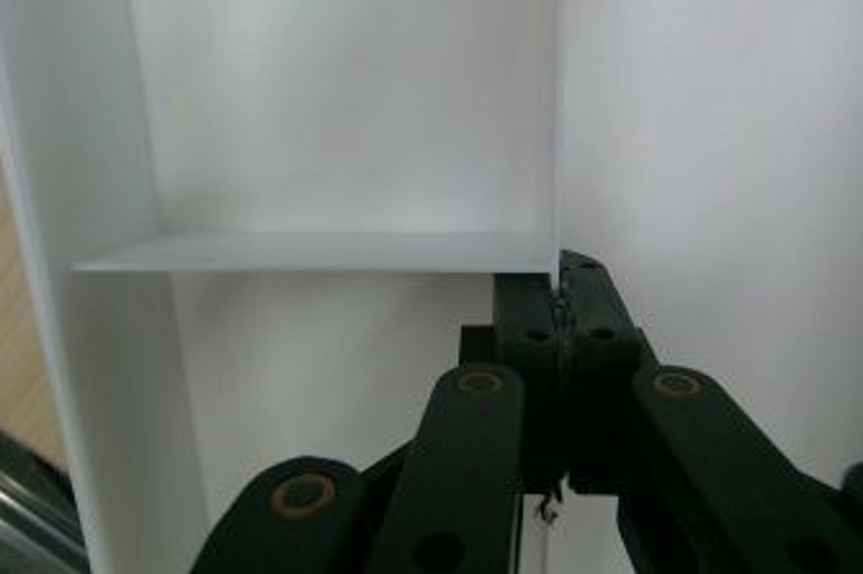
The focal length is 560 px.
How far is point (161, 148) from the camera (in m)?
0.160
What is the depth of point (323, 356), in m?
0.170
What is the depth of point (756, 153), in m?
0.154
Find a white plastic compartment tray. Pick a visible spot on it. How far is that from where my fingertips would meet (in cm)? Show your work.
Where the fingertips would meet: pixel (545, 307), depth ≈ 11.4 cm
White plastic compartment tray: pixel (266, 119), depth ≈ 15.6 cm
Ahead = object depth - fingertip depth = 15.6 - 11.4 = 4.2 cm
Right of the fingertips ≈ -7.4 cm
Down from the fingertips ≈ -5.0 cm
Distance = √(ahead² + right² + down²) = √(4.2² + (-7.4)² + (-5.0)²) = 9.9 cm
